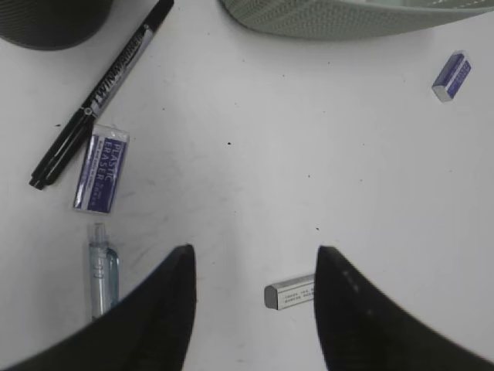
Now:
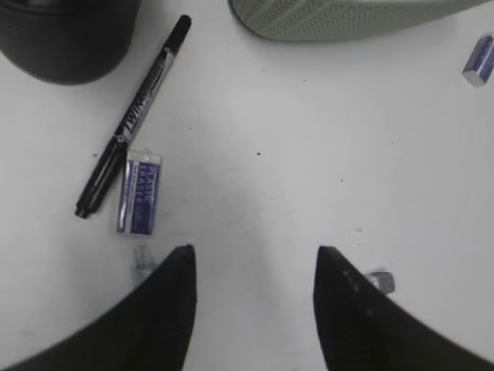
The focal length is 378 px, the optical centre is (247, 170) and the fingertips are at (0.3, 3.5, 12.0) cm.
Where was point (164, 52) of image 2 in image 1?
[142, 29]
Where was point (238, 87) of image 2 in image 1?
[216, 74]
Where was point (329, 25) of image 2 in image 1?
[313, 23]
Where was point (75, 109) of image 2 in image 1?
[42, 76]
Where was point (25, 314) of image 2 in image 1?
out of view
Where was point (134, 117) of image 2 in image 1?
[105, 91]
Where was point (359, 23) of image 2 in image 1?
[342, 24]
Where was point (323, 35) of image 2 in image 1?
[306, 32]
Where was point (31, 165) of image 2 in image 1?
out of view
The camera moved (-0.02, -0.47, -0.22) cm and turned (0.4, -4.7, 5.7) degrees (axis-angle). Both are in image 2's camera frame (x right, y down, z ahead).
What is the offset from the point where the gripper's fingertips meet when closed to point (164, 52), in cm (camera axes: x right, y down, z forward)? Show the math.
Match in image 1: (142, 29)
Lens distortion: small
Corrected for the turn = (142, 29) rotated by (-0.4, 4.7, -5.7) degrees = (162, 44)
Shift in y = 44 - 52 = -8 px, too small to triangulate
Estimated depth: about 24.0 cm
Right of the camera = (x - centre x) * depth / focal length = (164 - 247) * 24.0 / 378 = -5.3 cm
Down from the camera = (y - centre y) * depth / focal length = (52 - 170) * 24.0 / 378 = -7.5 cm
From the fingertips = (right, down, depth) - fingertips = (-5.3, -7.5, 24.0) - (0.3, 3.5, 12.0) = (-5.6, -11.0, 12.0) cm
Between the fingers? no
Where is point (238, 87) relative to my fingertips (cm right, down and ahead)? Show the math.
Match in image 1: (216, 74)
Lens distortion: small
Corrected for the turn = (216, 74) rotated by (-0.4, 4.7, -5.7) degrees = (238, 79)
Shift in y = 79 - 87 = -8 px, too small to triangulate
Estimated depth: about 26.2 cm
Right of the camera = (x - centre x) * depth / focal length = (238 - 247) * 26.2 / 378 = -0.6 cm
Down from the camera = (y - centre y) * depth / focal length = (87 - 170) * 26.2 / 378 = -5.8 cm
From the fingertips = (right, down, depth) - fingertips = (-0.6, -5.8, 26.2) - (0.3, 3.5, 12.0) = (-0.9, -9.3, 14.2) cm
Between the fingers? no
